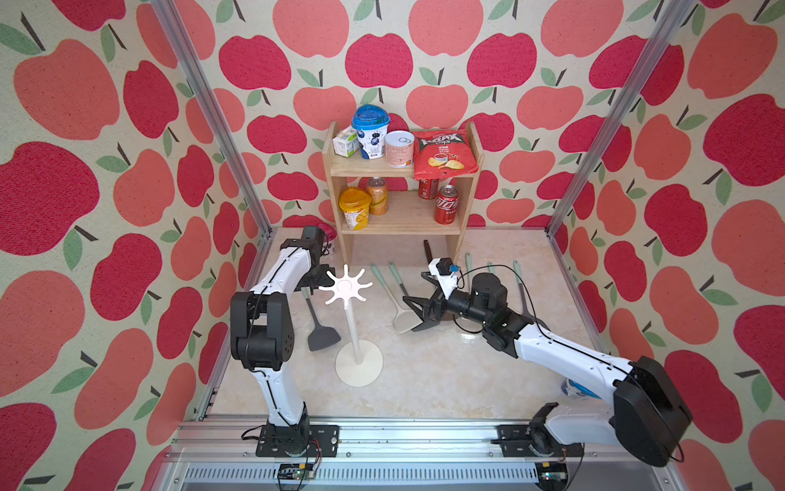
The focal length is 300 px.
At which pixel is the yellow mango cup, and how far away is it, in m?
(355, 201), 0.866 m
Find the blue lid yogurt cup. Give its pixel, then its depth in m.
(371, 122), 0.751 m
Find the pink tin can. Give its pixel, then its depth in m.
(398, 144), 0.745 m
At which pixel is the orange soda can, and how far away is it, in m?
(377, 186), 0.903 m
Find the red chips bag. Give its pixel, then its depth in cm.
(437, 155), 76.0 cm
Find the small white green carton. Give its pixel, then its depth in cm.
(346, 143), 78.4 cm
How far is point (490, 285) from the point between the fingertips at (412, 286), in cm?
21.4
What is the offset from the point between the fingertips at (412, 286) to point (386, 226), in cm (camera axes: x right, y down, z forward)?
-6.9, -17.0, 18.5
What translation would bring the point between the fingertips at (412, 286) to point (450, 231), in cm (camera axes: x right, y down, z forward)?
13.0, -15.4, 17.1
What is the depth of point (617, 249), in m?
0.90
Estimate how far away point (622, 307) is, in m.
0.88
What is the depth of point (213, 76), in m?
0.83
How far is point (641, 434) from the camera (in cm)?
42.2
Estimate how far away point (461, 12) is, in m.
0.75
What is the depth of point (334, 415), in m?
0.81
